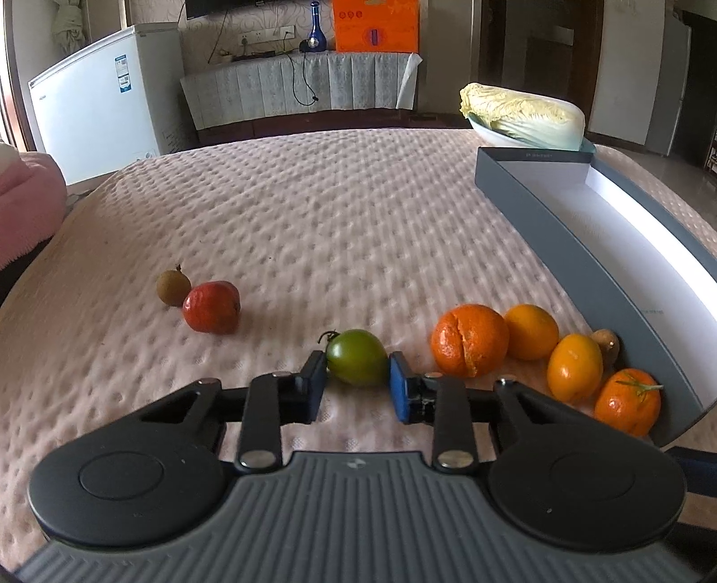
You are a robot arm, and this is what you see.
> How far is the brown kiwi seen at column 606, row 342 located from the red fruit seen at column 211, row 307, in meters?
0.226 m
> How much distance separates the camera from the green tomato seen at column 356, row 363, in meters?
0.145 m
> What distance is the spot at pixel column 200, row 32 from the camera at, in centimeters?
145.2 cm
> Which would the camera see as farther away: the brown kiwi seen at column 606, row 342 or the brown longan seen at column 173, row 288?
the brown longan
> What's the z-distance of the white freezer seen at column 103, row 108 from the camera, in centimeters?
114.6 cm
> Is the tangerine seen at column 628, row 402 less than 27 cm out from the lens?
yes
